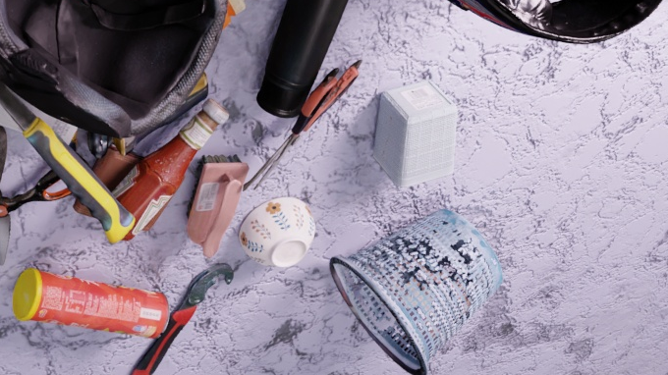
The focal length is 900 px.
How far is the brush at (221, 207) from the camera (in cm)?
120.7
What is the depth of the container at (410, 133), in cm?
122.8
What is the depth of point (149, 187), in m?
1.148
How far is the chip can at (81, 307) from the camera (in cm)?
125.8
